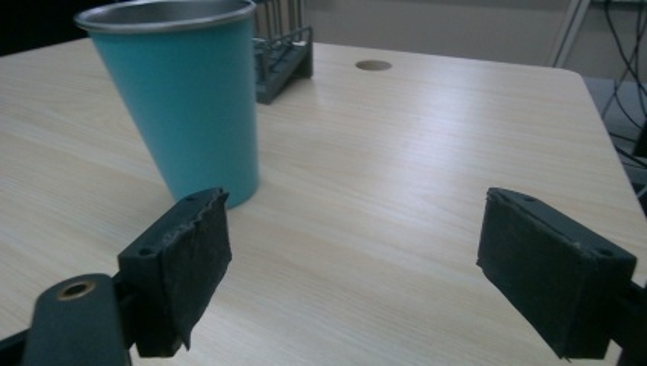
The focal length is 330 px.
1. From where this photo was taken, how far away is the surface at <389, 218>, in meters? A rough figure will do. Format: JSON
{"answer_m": 0.20}
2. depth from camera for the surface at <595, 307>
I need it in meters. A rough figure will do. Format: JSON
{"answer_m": 0.07}
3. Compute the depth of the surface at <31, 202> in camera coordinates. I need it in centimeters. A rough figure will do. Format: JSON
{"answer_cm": 23}
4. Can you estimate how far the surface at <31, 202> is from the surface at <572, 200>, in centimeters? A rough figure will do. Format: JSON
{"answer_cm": 36}
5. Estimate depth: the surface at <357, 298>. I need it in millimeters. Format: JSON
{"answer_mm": 160}
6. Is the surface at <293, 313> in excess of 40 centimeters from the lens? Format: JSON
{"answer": false}
